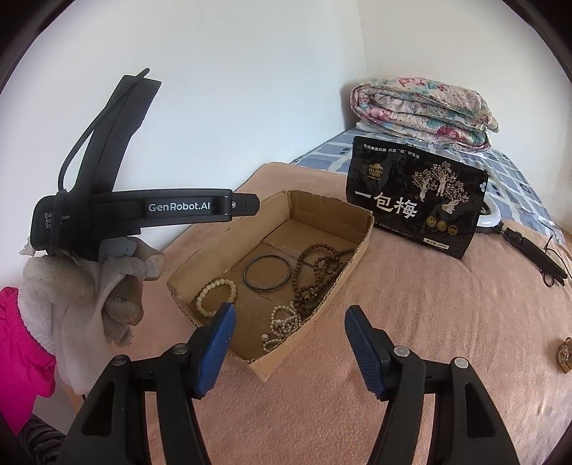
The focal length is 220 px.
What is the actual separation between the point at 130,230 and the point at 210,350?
2.78 inches

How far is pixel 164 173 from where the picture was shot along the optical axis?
0.369 metres

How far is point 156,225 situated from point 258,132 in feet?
1.770

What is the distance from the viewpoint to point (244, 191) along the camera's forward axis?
0.521 m

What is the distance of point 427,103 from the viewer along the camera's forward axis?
677mm

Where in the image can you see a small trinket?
[565, 354]

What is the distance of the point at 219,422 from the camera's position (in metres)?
0.173

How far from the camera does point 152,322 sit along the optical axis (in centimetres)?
27.7

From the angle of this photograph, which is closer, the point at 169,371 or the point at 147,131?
the point at 169,371

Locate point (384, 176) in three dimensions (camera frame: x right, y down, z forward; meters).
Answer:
(0.159, -0.119, 0.321)

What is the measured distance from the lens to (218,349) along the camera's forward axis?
0.086 m

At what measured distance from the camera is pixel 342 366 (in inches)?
8.25

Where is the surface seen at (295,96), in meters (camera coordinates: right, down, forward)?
(0.027, -0.507, 0.605)

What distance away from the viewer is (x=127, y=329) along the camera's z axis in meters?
0.124

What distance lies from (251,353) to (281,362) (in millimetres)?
35

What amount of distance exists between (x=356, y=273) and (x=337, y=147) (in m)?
0.650

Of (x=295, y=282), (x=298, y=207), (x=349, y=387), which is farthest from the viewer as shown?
(x=298, y=207)

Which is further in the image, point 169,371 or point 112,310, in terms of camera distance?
point 112,310
